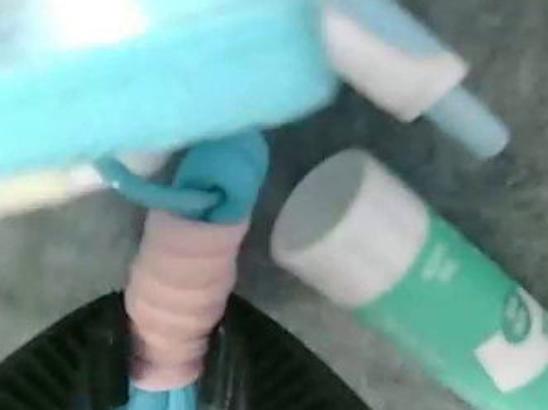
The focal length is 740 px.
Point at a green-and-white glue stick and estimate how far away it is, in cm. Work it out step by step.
Position in the image: (482, 324)
Edge pixels: (451, 389), (526, 290)
Size in pixels = sqrt((526 - 451)**2 + (389 - 290)**2) = 124 px
True size ~ 1.9 cm
Distance = focal length * true size / size in pixels = 740 * 1.9 / 124 = 11.3 cm
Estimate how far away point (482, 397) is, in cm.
11.4
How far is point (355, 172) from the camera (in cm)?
10.3
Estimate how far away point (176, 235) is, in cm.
10.6
